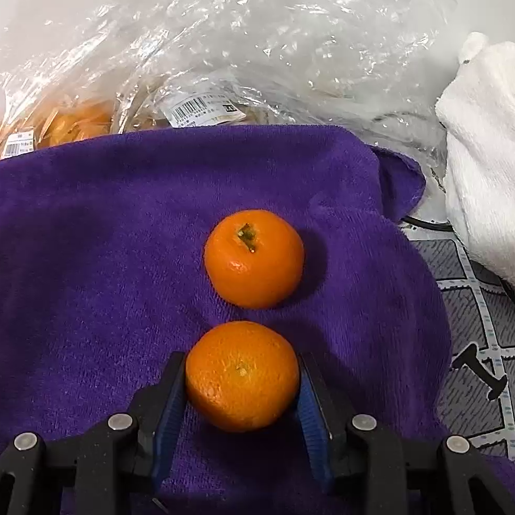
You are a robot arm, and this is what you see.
the tangerine breadth:
3.8 centimetres
the purple towel vs the tangerine nearer camera:
The tangerine
estimated 3D distance, the tangerine at column 242, row 376 to the purple towel at column 89, row 248:
12.7 centimetres
